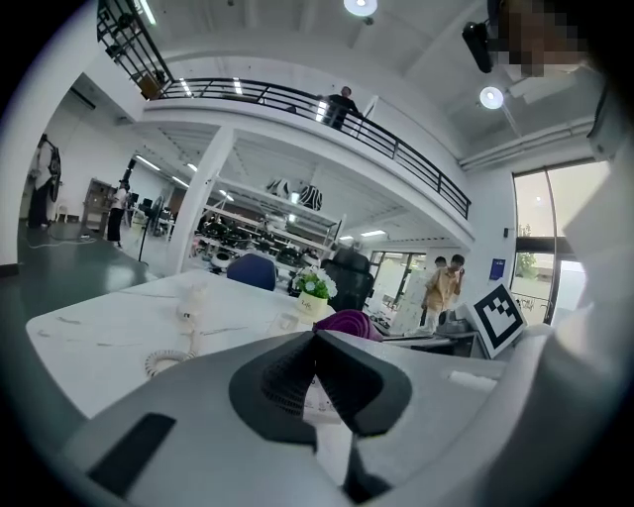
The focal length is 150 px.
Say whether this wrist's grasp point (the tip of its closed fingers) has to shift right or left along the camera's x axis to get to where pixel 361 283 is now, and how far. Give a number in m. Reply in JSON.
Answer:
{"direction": "right", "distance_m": 0.404}

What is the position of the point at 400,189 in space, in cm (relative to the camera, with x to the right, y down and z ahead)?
(137.3, -105.0, 212.1)

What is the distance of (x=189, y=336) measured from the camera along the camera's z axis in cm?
21.7

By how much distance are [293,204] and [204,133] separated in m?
2.538

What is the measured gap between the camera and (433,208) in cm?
226.9

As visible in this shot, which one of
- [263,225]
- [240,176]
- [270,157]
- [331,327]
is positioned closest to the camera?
[331,327]

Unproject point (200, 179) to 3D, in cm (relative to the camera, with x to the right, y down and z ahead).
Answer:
(-154.8, -100.9, 160.2)

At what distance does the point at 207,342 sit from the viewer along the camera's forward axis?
0.773ft

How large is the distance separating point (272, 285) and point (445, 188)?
3909 millimetres

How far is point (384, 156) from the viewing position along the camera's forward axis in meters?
1.955

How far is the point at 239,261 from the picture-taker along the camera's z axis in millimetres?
1234

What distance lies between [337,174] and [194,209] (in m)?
2.511

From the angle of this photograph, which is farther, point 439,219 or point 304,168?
point 304,168

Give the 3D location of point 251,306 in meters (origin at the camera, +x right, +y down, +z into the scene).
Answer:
(-0.222, 0.180, 0.477)

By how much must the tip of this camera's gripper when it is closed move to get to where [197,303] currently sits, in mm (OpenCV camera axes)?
(-321, 77, 218)

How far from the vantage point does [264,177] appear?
3786 mm

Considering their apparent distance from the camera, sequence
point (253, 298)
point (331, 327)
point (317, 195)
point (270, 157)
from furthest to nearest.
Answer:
1. point (270, 157)
2. point (317, 195)
3. point (253, 298)
4. point (331, 327)

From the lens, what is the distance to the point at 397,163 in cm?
200.0

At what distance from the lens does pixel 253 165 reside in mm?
3265

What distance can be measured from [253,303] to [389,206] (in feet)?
11.574

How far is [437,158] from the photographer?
98.76 inches

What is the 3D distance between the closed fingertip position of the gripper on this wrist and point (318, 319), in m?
0.490

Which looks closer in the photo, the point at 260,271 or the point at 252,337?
the point at 252,337

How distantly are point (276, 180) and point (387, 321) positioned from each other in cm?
473.3

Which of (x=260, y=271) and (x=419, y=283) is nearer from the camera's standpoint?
(x=260, y=271)

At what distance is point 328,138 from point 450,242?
12.345 feet

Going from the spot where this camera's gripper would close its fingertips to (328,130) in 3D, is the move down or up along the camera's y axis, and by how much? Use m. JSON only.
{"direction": "up", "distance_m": 1.843}
